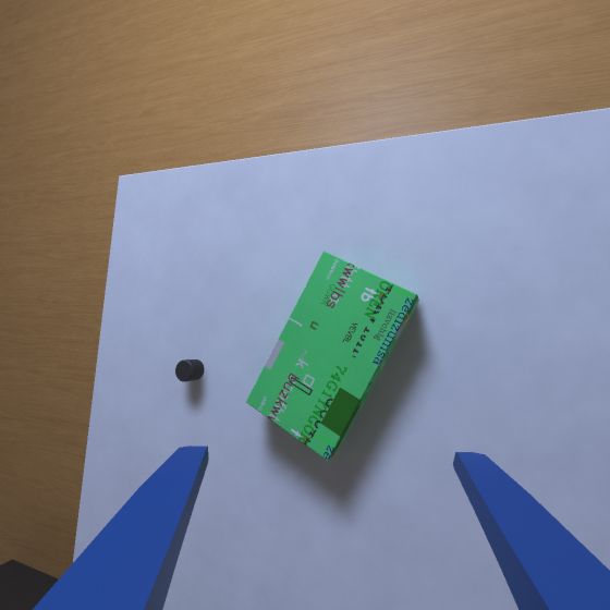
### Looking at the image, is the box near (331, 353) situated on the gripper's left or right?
Right.

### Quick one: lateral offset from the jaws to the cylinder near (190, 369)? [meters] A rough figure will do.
Left by 0.13 m.

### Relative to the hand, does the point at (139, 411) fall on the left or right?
Left.

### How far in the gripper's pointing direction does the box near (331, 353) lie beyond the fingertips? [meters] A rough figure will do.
Approx. 0.19 m.

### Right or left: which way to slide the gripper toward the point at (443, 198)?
Right.

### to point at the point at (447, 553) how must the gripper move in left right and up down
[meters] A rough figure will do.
Right by 0.11 m, then down by 0.22 m.

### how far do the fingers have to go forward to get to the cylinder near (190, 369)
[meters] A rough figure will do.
Approx. 0.24 m.

